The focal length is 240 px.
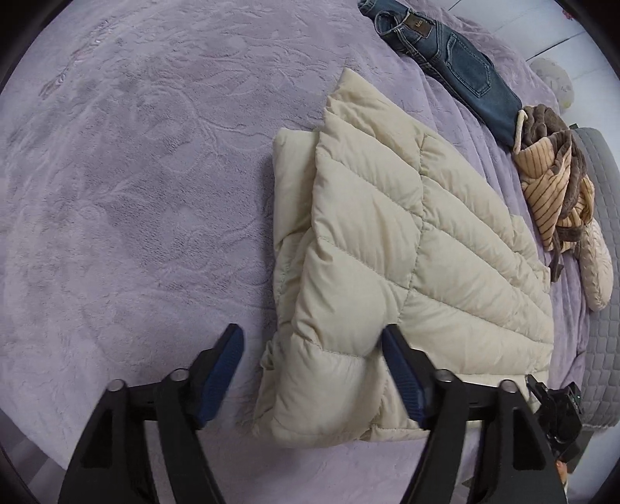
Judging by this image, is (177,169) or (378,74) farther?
(378,74)

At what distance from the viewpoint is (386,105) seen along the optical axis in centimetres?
13.3

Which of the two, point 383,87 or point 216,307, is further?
point 383,87

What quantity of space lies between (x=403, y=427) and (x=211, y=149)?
22.8cm

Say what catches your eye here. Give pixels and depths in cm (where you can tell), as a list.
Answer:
- brown striped garment (554,186)
- cream puffer jacket (407,248): 12.1 cm
- lilac plush bedspread (136,194): 12.5 cm

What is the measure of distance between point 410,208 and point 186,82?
0.678 ft

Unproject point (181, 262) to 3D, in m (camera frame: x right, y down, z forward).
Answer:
(-0.081, -0.001, 0.134)

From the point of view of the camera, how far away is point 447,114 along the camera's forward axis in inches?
10.57

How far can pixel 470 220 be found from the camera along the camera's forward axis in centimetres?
14.7

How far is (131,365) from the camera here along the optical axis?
0.112m

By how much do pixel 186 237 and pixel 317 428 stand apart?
0.434 feet

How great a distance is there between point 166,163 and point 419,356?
0.615ft

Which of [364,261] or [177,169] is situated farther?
[177,169]

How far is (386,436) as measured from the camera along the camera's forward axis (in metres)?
0.115

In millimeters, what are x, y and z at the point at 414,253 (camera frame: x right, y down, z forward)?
(56, -6, 124)

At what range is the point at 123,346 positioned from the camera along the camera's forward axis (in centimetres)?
11.2

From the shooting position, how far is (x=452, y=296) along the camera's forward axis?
0.135m

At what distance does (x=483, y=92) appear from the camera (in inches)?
11.52
